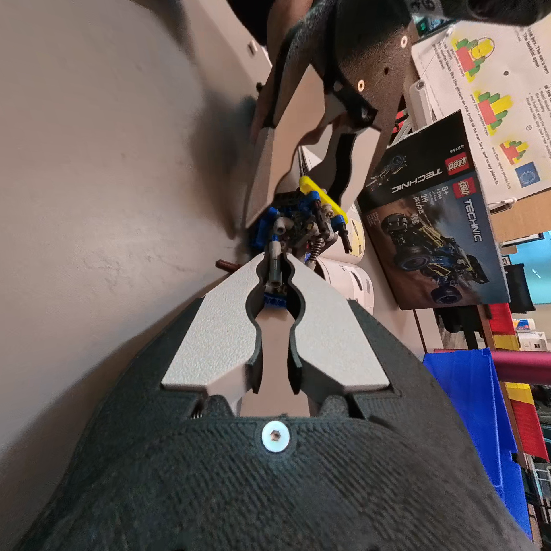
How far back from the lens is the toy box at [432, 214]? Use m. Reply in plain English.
0.313 meters.
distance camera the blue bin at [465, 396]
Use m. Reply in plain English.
Estimated at 0.335 meters.
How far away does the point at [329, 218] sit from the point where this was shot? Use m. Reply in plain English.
Looks like 0.163 meters.
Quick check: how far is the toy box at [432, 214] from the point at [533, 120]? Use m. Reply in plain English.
0.221 meters
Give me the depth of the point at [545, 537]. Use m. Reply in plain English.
2.095 meters.
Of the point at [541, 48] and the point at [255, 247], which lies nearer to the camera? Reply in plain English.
The point at [255, 247] is closer.
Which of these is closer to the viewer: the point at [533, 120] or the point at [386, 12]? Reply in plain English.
It's the point at [386, 12].
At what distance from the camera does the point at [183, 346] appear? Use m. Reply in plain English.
About 0.074 meters.
